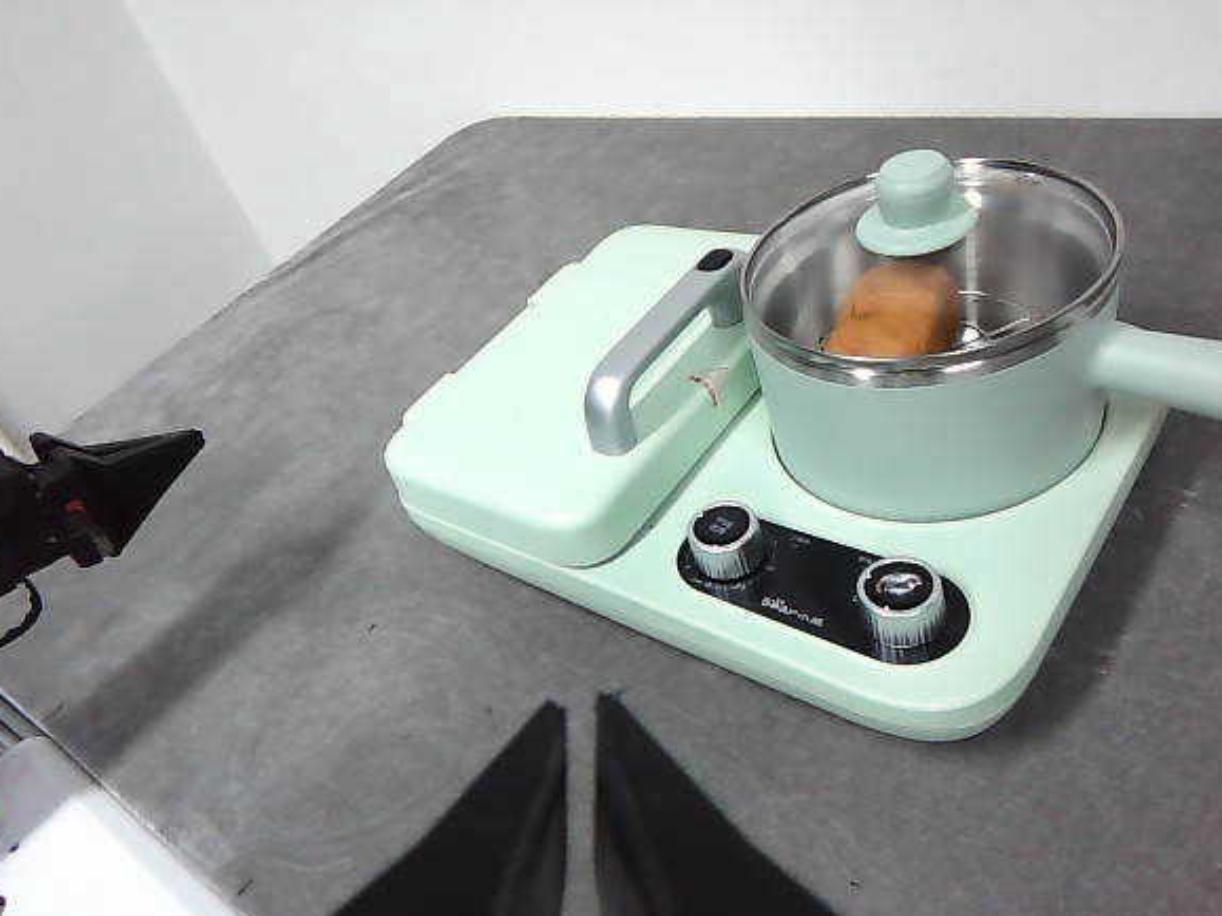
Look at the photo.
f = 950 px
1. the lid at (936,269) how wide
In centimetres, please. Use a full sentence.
Measured across, the lid at (936,269) comes to 9.7 centimetres.
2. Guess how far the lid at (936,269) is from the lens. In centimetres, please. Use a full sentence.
From the viewpoint of this photo, the lid at (936,269) is 41.4 centimetres away.
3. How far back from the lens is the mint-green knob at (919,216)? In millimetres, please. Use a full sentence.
The mint-green knob at (919,216) sits 391 millimetres from the camera.
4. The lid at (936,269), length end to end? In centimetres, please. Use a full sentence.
Taking its longest dimension, the lid at (936,269) measures about 15.2 centimetres.
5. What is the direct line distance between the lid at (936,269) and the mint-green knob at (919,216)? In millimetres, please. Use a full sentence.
The direct distance between the lid at (936,269) and the mint-green knob at (919,216) works out to 32 millimetres.
